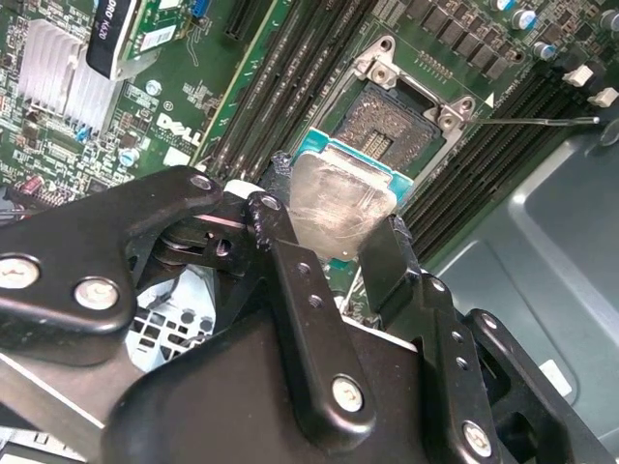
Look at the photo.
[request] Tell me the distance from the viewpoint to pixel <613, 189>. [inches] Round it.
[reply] 7 inches.
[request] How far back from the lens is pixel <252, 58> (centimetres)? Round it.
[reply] 17 centimetres.
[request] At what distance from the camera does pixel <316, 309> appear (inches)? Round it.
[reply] 3 inches.
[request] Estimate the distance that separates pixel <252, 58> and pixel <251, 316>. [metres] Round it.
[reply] 0.14 metres.
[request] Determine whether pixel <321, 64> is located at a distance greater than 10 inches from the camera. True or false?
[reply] False.
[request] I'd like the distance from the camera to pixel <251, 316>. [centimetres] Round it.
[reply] 8 centimetres.
